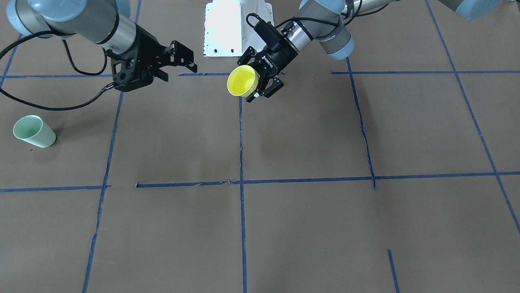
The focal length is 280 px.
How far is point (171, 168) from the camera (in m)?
0.843
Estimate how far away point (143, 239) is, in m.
0.757
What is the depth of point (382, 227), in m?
0.795
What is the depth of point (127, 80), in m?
0.542
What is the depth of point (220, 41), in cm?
103.7
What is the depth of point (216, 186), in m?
0.827
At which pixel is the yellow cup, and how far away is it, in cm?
(241, 77), 76.3 cm
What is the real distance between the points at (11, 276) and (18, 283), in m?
0.029
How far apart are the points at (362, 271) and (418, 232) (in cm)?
20.3
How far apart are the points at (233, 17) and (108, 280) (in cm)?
86.9
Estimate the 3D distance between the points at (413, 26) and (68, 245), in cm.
140.7
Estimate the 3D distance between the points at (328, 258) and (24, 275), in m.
0.780
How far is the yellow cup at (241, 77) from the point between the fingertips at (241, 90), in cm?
4.0
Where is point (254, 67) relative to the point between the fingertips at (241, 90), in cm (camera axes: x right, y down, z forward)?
3.8, -5.6, -2.3
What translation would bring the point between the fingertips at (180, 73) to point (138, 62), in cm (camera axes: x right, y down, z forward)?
-5.1, 1.2, -12.9
